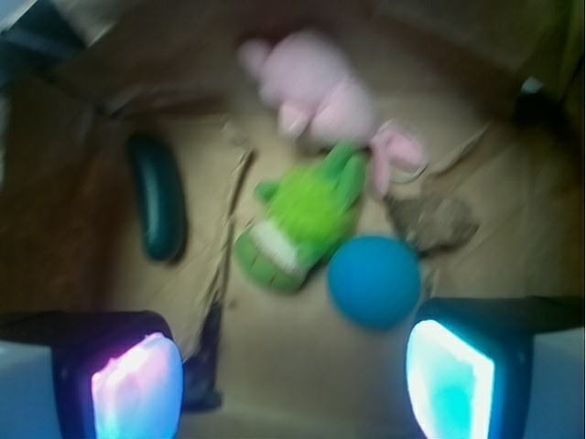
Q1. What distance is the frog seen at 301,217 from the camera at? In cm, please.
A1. 13.5 centimeters

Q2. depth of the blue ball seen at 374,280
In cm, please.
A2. 12.3 centimeters

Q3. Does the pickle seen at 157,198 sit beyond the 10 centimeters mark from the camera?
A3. yes

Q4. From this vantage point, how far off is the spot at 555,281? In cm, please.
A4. 13.8 centimeters

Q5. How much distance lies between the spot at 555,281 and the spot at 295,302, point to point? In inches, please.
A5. 5.2 inches

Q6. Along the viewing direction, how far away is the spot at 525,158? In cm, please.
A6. 14.6 centimeters

